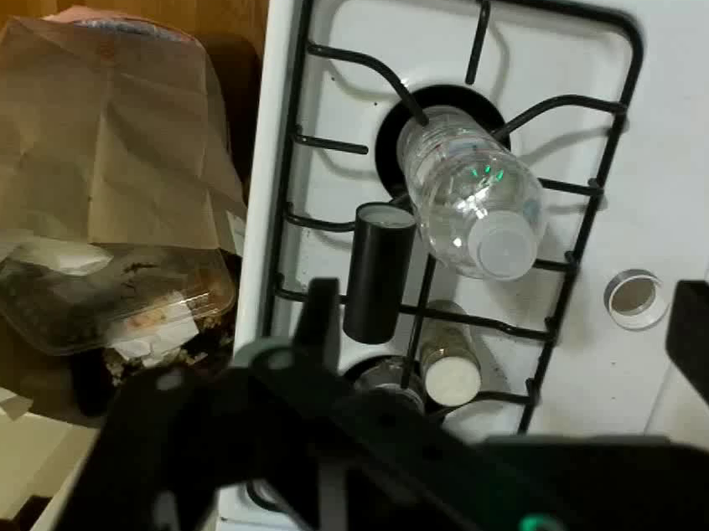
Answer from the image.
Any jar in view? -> Yes
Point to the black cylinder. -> (379, 272)
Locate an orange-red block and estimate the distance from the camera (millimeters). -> No orange-red block in view, so I can't say.
